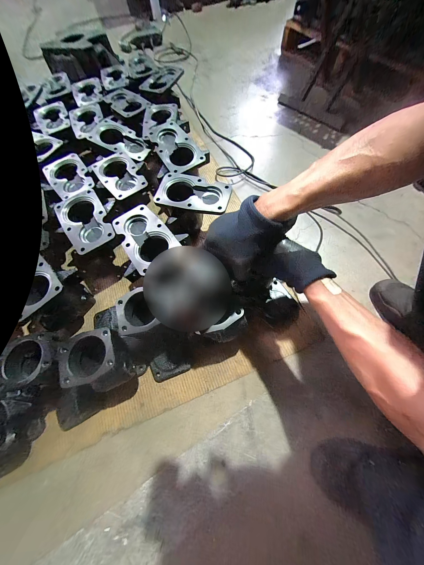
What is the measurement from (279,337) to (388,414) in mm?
249

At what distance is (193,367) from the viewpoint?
45.0cm

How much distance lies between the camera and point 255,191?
64.2 centimetres

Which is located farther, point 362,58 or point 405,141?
point 362,58

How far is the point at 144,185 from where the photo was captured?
51.8cm

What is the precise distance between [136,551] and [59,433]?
0.846 feet

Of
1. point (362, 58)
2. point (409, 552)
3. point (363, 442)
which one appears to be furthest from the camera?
point (362, 58)

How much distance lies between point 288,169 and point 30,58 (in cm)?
180.9

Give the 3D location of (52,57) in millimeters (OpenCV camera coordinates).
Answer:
(-678, -953, 822)

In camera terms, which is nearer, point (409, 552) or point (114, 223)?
point (409, 552)

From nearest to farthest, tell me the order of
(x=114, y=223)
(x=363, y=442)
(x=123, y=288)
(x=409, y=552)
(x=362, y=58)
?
(x=409, y=552) < (x=363, y=442) < (x=114, y=223) < (x=123, y=288) < (x=362, y=58)

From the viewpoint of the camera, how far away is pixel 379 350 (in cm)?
21.9

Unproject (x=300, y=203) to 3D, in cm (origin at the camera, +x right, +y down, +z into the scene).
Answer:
(11.3, -10.2, 24.3)

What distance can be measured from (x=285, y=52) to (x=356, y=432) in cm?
153.6

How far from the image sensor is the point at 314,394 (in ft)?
1.363

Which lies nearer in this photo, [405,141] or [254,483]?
[405,141]

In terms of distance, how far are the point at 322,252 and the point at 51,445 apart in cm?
80.4

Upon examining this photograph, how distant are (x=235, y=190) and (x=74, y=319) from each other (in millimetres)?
604

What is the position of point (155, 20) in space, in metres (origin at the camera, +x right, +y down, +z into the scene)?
(-0.398, -1.834, 1.345)

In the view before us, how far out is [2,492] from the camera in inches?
15.46

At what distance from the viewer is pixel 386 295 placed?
45.2 centimetres

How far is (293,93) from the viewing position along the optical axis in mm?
816

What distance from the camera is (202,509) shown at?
14.24 inches
